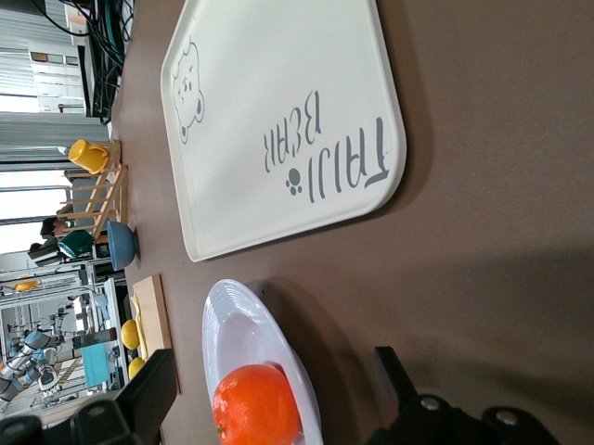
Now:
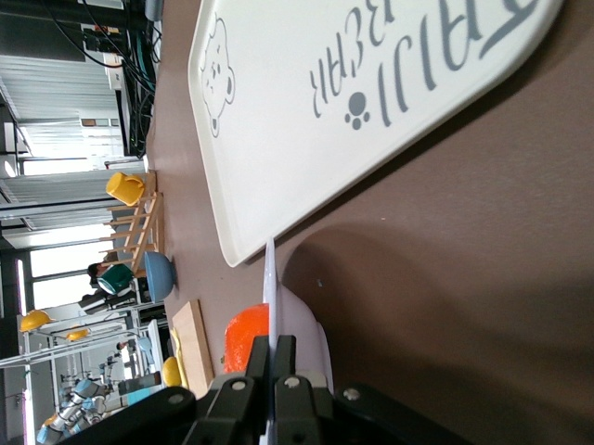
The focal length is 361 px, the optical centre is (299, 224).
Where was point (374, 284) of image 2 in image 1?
[298, 305]
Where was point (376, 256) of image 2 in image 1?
[300, 286]
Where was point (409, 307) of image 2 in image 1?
[318, 327]
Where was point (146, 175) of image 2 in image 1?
[110, 145]
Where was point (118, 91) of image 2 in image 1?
[81, 46]
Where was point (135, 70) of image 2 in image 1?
[102, 41]
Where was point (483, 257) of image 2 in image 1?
[358, 308]
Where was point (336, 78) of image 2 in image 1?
[282, 150]
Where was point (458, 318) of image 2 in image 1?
[343, 341]
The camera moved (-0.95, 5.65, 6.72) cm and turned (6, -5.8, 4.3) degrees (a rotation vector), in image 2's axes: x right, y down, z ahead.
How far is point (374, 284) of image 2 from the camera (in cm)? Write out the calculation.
In image 1: (298, 305)
Lens distortion: small
With the camera's turn undone = (298, 305) rotated by (-6, 5.8, -4.3) degrees = (343, 345)
Disparity in y = 345 - 284 = 61 px
Pixels from centre = 345 - 224 = 121 px
Depth = (focal length * move down - pixels from centre * move ahead) / disparity = (361 * 5.65 - 121 * 6.72) / 61 = (2039.65 - 813.12) / 61 = 1226.53 / 61 = 20.1 cm
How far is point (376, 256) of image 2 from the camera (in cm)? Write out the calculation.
In image 1: (300, 286)
Lens distortion: small
With the camera's turn undone = (300, 286) rotated by (-6, 5.8, -4.3) degrees = (343, 325)
Disparity in y = 325 - 256 = 69 px
Pixels from centre = 325 - 224 = 101 px
Depth = (focal length * move down - pixels from centre * move ahead) / disparity = (361 * 5.65 - 101 * 6.72) / 69 = (2039.65 - 678.72) / 69 = 1360.93 / 69 = 19.7 cm
